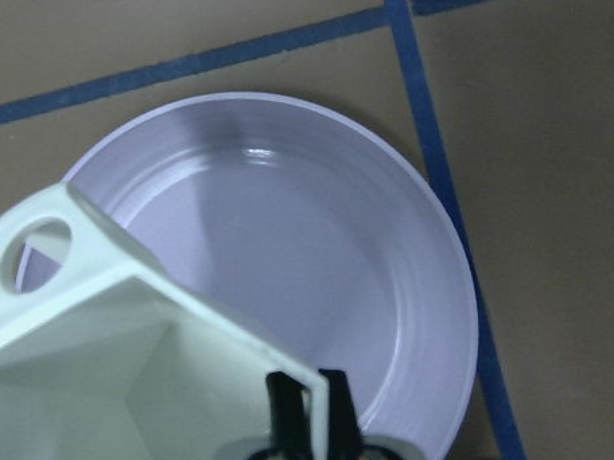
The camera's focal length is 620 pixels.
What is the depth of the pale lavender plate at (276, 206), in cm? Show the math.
True size ≈ 17.4 cm
Opposite edges: (154, 110), (474, 365)
Apparent size = sqrt((474 - 154)^2 + (365 - 110)^2) = 409 px
Depth = focal length * true size / apparent size = 620 * 17.4 / 409 = 26.4 cm
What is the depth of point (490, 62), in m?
0.282
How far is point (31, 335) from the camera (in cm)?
15.3
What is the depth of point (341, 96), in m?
0.289
